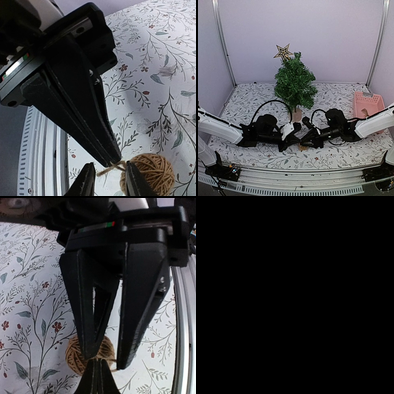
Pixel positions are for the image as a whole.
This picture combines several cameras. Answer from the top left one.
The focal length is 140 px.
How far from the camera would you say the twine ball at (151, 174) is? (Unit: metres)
roughly 0.10 m
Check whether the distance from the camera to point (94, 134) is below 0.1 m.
yes
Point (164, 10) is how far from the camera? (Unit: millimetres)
roughly 344 mm
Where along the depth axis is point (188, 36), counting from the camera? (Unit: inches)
roughly 9 in
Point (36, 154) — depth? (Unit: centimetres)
roughly 25 cm
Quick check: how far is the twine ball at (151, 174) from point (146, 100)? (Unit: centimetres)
roughly 13 cm
